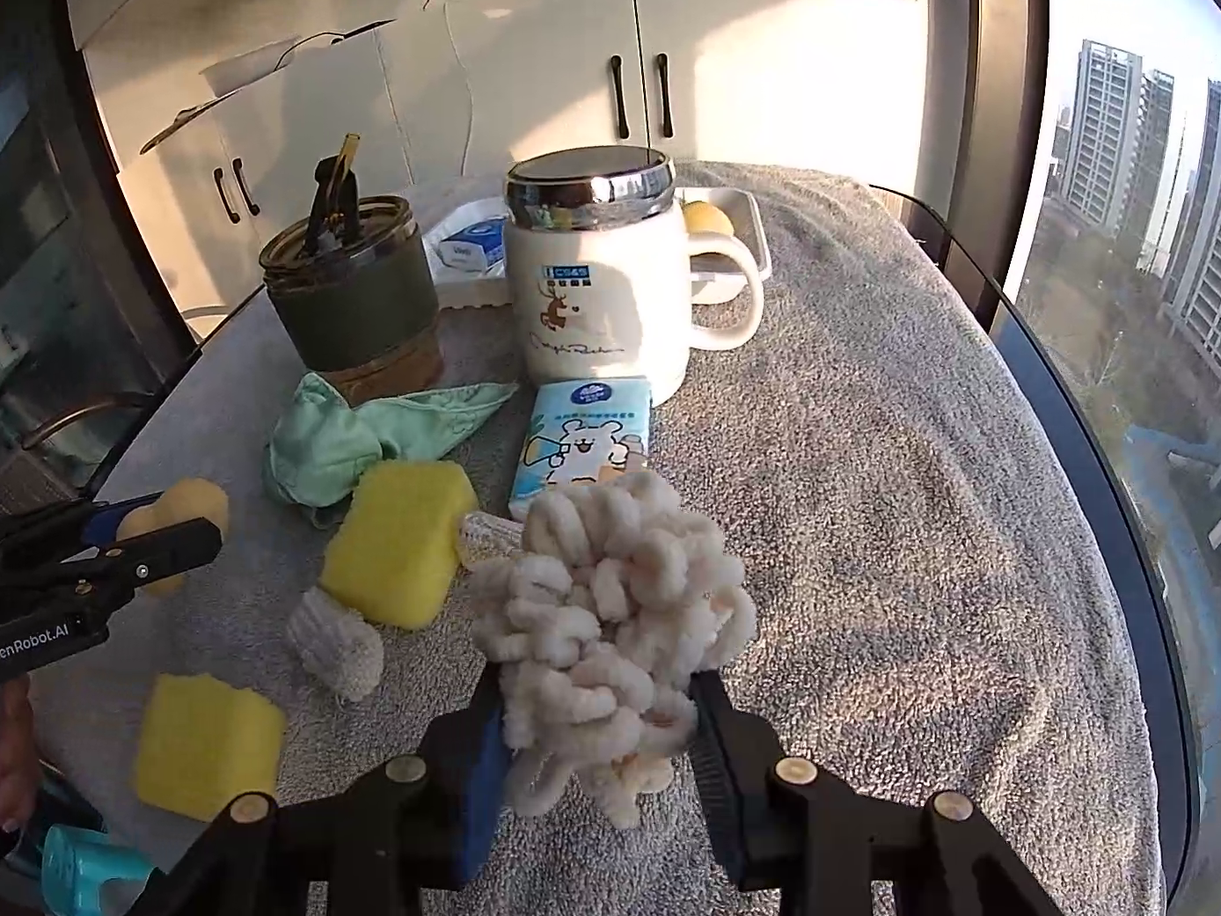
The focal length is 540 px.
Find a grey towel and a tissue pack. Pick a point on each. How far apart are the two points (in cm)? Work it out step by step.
Grey towel: pixel (905, 538), depth ≈ 19.9 cm
Tissue pack: pixel (584, 450), depth ≈ 21.2 cm
Difference across the image ≈ 13.7 cm
Depth difference = 21.2 - 19.9 = 1.3 cm
Total distance = sqrt(difference across the image^2 + depth difference^2) = sqrt(13.7^2 + 1.3^2) = 13.8 cm
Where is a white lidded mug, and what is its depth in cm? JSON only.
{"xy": [597, 283], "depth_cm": 20.4}
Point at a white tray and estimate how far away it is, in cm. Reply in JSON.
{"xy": [751, 230], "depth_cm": 34.0}
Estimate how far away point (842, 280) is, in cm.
33.4
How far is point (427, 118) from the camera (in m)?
0.61
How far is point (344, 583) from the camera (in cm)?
18.8
